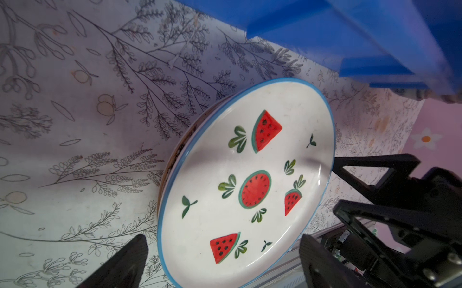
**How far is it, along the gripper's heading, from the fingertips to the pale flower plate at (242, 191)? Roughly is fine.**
0.06 metres

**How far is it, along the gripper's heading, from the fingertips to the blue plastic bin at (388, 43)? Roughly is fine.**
0.04 metres

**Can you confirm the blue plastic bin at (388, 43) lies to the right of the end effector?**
yes

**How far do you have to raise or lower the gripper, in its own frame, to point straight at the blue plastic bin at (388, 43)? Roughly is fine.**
up: 0.10 metres

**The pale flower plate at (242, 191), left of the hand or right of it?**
right

